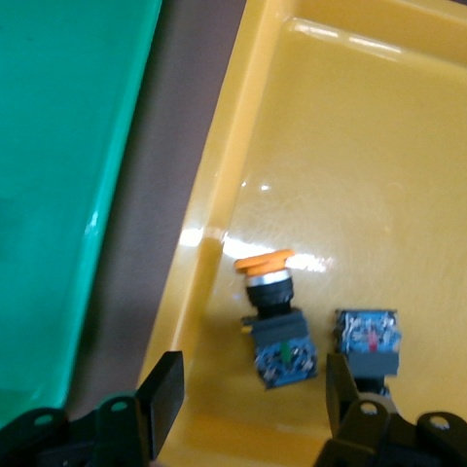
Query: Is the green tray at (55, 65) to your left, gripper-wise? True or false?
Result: True.
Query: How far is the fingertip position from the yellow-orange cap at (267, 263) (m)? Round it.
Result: 0.08 m.
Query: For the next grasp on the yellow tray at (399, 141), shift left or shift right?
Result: Right.
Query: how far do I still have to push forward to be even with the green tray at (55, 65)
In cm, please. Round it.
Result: 11 cm.
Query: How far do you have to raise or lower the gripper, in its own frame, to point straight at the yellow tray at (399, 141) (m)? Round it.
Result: Up: 0.11 m.
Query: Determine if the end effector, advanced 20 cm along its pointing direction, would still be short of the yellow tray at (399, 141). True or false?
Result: False.
